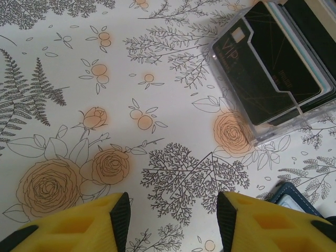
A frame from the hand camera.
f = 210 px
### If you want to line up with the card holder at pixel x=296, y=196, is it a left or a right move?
right

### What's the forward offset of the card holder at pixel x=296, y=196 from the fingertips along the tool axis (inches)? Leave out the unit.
2.0

